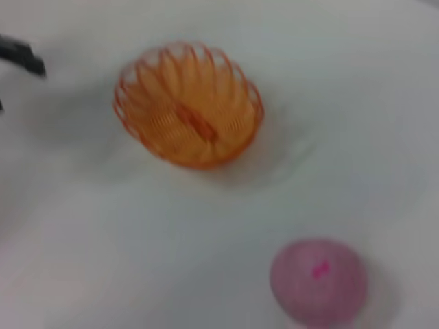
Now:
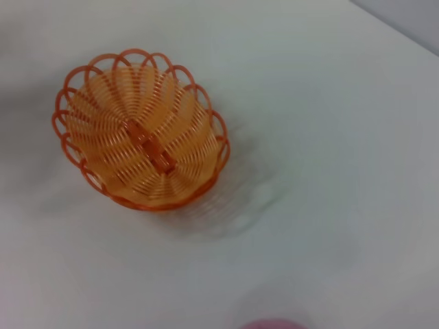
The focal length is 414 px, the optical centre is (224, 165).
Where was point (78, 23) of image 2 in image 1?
[125, 31]
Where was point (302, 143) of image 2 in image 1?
[330, 103]
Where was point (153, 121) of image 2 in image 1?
[197, 100]
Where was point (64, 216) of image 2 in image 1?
[130, 185]
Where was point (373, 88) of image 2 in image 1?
[392, 47]
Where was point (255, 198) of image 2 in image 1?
[290, 153]
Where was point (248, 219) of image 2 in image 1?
[286, 171]
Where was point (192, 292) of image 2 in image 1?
[242, 232]
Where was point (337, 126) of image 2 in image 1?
[361, 84]
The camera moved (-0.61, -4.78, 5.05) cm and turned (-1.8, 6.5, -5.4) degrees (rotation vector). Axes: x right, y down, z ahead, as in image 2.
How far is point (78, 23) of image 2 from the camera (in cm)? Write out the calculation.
Same point in image 1: (125, 31)
Lens distortion: small
With the camera's turn undone = (125, 31) rotated by (1.8, -6.5, 5.4) degrees = (87, 0)
Disparity in y = 0 - 23 = -23 px
Pixels from centre = 0 - 165 = -165 px
Depth = (focal length * move down - pixels from centre * move ahead) / disparity = (414 * (-4.78) - (-165) * 5.05) / (-23) = (-1978.92 - (-833.25)) / (-23) = -1145.67 / (-23) = 49.8 cm
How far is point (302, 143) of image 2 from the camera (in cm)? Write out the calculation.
Same point in image 1: (330, 103)
Lens distortion: small
With the camera's turn undone = (330, 103) rotated by (1.8, -6.5, 5.4) degrees = (287, 99)
Disparity in y = 99 - 143 = -44 px
Pixels from centre = 99 - 165 = -66 px
Depth = (focal length * move down - pixels from centre * move ahead) / disparity = (414 * (-4.78) - (-66) * 5.05) / (-44) = (-1978.92 - (-333.3)) / (-44) = -1645.62 / (-44) = 37.4 cm
